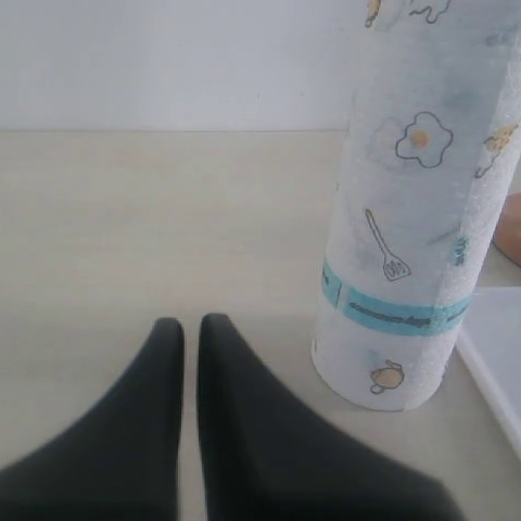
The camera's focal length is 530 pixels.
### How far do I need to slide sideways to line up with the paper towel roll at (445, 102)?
Right 4.1 inches

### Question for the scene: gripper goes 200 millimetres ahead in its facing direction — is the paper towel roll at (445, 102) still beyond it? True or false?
False

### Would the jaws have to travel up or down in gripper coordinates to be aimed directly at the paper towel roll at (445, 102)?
Up

